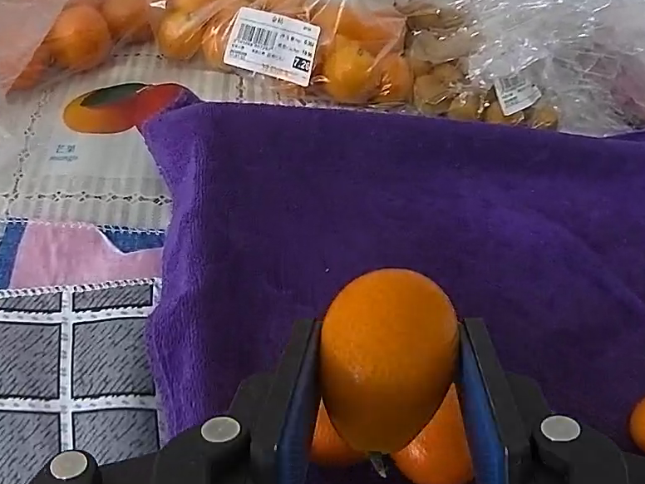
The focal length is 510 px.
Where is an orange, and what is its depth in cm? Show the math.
Pixel: (389, 328)
Opposite edges: (319, 356), (454, 365)
Size in pixels = √((454 − 319)² + (365 − 356)²) = 135 px
Real size ≈ 2.9 cm
Distance from the camera = focal length × real size / size in pixels = 510 × 2.9 / 135 = 11.0 cm
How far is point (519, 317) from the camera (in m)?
0.25
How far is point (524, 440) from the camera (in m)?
0.07
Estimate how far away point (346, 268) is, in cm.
23.6
